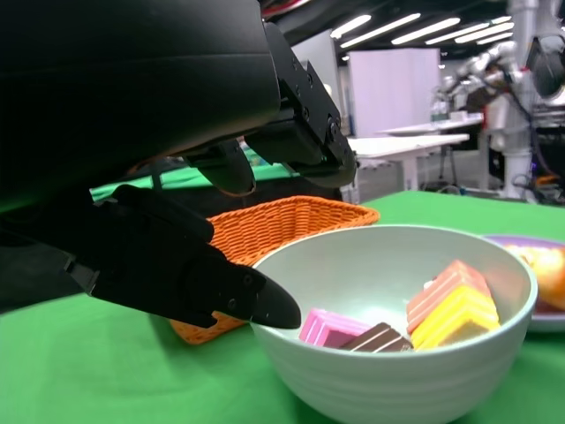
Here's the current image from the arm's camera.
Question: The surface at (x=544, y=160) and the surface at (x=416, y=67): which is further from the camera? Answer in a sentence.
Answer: That's the surface at (x=416, y=67).

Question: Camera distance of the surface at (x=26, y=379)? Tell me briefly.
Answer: 0.334 m from the camera.

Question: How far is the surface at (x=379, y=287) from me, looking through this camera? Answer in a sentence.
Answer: That's 0.348 m.

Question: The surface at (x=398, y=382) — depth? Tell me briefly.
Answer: Roughly 0.174 m.

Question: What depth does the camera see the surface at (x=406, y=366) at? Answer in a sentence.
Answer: The surface at (x=406, y=366) sits about 0.169 m away.

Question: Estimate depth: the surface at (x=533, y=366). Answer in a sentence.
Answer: The camera is 0.263 m from the surface at (x=533, y=366).

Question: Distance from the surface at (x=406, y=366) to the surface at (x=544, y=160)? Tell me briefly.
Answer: roughly 2.876 m

